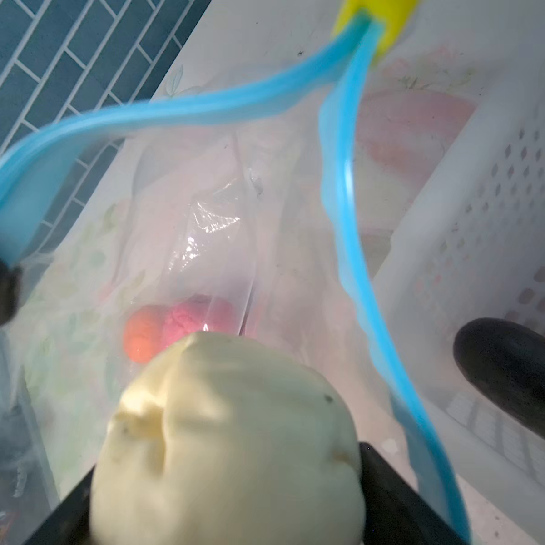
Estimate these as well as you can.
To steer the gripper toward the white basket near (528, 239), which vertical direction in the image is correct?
up

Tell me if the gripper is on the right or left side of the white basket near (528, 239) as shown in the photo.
left

